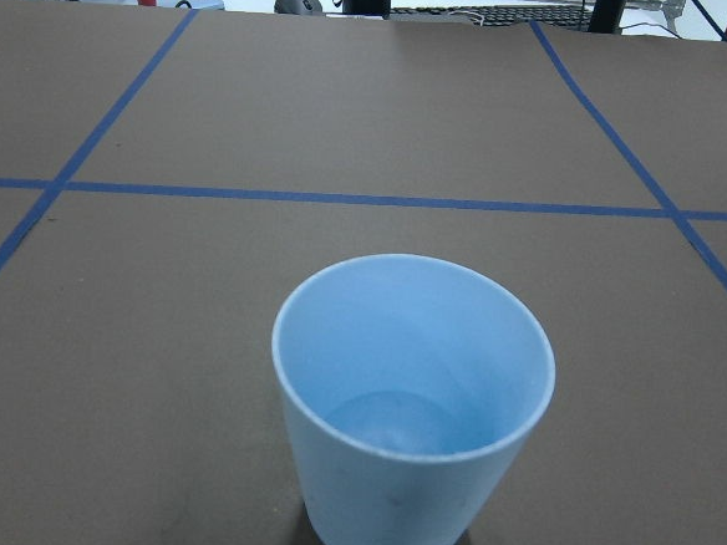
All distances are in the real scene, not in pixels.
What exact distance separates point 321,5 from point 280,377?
100.3 cm

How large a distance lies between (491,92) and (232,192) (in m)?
0.27

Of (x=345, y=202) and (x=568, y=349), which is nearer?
(x=568, y=349)

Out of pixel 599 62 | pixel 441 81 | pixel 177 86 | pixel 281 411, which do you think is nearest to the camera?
pixel 281 411

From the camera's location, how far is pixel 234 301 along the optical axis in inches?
11.46

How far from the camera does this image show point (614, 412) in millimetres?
255

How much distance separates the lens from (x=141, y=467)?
219mm

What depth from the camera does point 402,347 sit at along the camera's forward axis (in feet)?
0.70

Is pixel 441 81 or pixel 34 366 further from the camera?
pixel 441 81

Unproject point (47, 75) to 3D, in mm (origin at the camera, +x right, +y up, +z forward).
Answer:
(-272, 171, 488)

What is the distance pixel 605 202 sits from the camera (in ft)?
1.28

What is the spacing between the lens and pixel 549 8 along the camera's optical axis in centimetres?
106.3

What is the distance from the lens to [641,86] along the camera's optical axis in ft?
1.82

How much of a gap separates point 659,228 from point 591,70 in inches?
10.88

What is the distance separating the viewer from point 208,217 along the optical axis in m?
0.34

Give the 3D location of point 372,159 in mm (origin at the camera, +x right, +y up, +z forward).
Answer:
(7, 81, 411)

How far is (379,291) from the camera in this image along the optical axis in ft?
0.65

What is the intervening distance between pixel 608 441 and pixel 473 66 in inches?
16.69

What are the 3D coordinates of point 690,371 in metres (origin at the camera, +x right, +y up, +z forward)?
(0.156, -0.047, 0.277)

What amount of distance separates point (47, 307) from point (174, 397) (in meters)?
0.09

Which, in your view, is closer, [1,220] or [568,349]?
[568,349]

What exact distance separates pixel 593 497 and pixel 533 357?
90 millimetres

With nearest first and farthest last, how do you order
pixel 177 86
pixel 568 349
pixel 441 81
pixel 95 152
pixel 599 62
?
pixel 568 349, pixel 95 152, pixel 177 86, pixel 441 81, pixel 599 62
